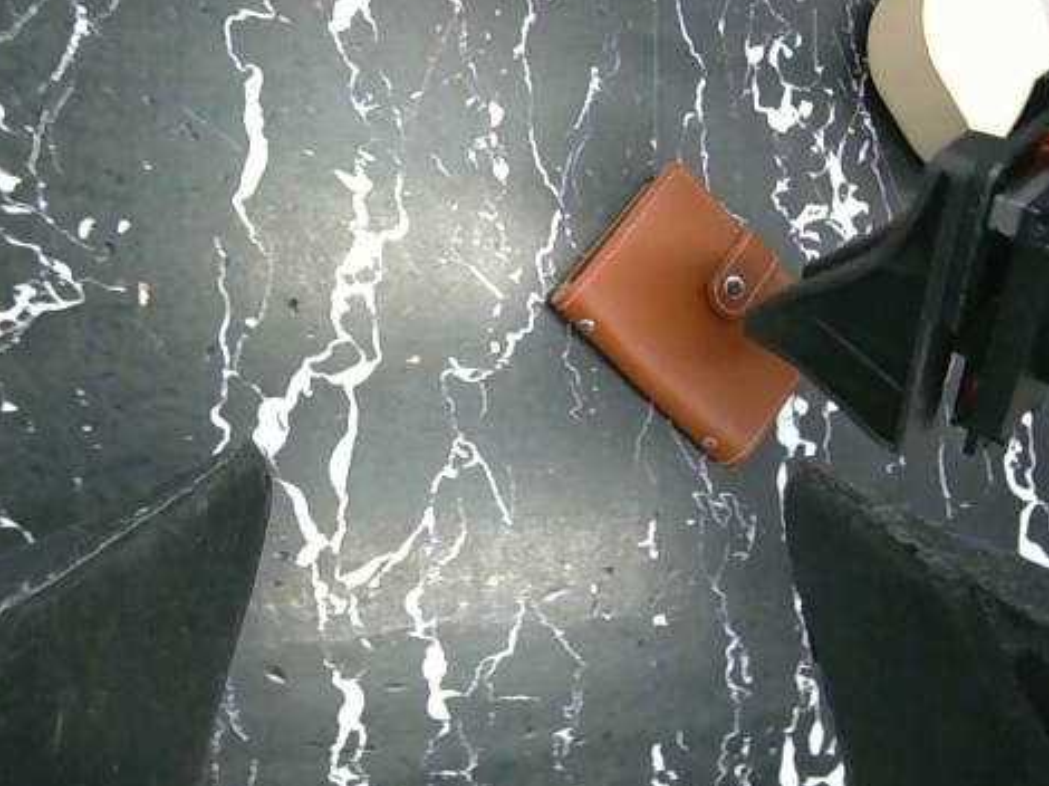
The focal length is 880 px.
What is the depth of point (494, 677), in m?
0.344
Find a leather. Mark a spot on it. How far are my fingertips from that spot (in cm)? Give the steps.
Where the fingertips would meet: at (522, 472), depth ≈ 14.9 cm
Leather: at (661, 293), depth ≈ 35.1 cm
Ahead = object depth - fingertip depth = 35.1 - 14.9 = 20.2 cm
Right of the fingertips ≈ 5.3 cm
Down from the fingertips ≈ -4.6 cm
Straight-line distance = √(ahead² + right² + down²) = √(20.2² + 5.3² + (-4.6)²) = 21.4 cm
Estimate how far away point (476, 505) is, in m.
0.342
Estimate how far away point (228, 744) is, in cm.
31.1
